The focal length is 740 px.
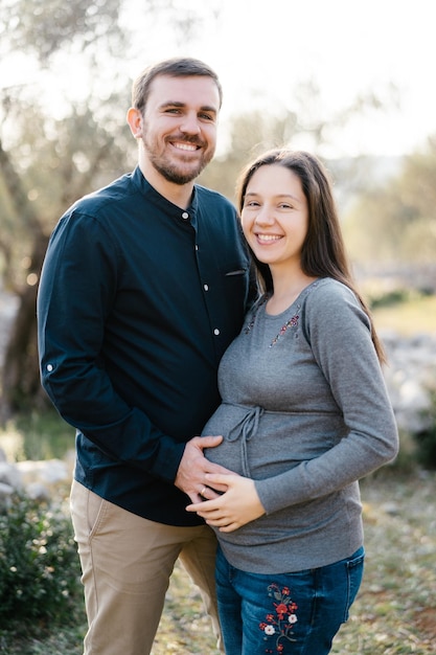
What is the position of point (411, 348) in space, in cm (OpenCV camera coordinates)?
(399, 44, 1527)

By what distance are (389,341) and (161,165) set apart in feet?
45.6

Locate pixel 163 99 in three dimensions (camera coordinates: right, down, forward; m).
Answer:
(-0.19, -0.81, 2.62)

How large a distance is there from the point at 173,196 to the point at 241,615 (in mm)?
1467

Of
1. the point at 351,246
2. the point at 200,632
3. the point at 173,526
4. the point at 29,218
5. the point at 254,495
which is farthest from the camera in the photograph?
the point at 351,246

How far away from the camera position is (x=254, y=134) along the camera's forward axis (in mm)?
11031

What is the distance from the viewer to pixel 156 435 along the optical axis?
8.02ft

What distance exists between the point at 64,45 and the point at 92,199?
547 centimetres

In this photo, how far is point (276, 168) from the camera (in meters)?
2.43

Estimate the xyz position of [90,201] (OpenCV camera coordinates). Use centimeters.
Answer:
(-43, -43, 253)

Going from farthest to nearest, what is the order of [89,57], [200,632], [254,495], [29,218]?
[29,218] → [89,57] → [200,632] → [254,495]

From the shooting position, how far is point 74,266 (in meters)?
2.40

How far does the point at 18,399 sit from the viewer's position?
11.3 m

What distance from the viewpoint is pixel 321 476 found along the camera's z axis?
6.97ft

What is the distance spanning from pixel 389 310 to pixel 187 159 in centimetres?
2482

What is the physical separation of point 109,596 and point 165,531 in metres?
0.30

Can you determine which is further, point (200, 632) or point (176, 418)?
point (200, 632)

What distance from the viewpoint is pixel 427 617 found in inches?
164

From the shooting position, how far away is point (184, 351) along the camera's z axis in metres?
2.58

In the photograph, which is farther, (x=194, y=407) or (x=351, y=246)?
(x=351, y=246)

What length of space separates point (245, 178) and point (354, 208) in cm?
3861

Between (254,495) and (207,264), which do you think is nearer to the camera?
(254,495)

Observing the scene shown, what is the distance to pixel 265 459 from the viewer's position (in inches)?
89.1
